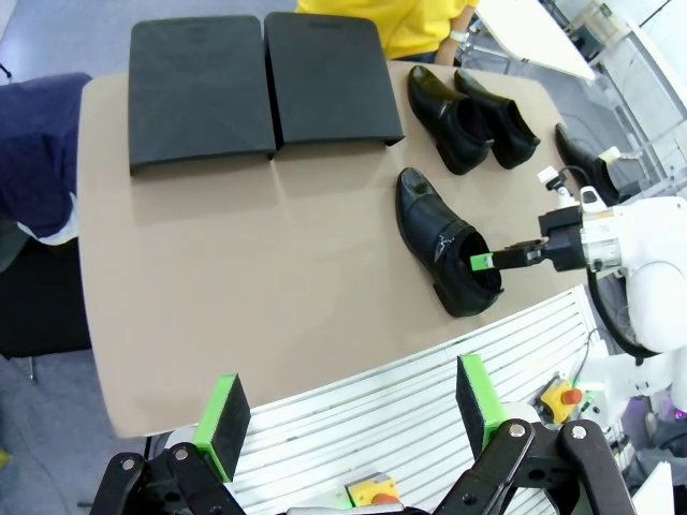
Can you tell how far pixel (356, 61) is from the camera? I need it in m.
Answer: 0.615 m
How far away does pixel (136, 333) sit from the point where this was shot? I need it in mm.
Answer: 459 mm
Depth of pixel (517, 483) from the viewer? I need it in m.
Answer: 0.092 m
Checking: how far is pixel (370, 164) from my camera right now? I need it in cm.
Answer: 67.3 cm
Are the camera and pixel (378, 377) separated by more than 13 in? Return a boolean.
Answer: true
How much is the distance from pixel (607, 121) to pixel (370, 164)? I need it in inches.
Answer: 149.5 in
